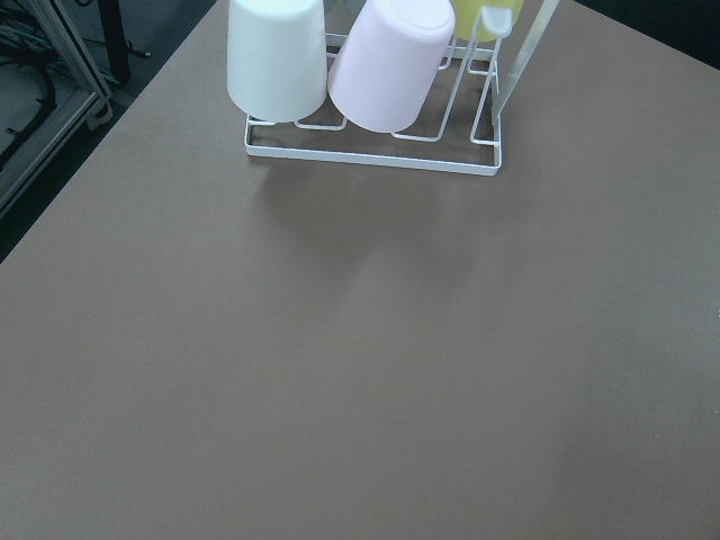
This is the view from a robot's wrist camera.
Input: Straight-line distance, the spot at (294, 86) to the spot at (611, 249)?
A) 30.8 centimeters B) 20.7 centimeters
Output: A
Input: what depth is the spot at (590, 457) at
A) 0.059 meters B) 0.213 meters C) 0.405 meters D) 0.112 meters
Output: C
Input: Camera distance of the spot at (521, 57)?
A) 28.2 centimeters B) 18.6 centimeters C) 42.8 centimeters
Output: C
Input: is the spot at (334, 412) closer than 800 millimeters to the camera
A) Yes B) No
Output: A
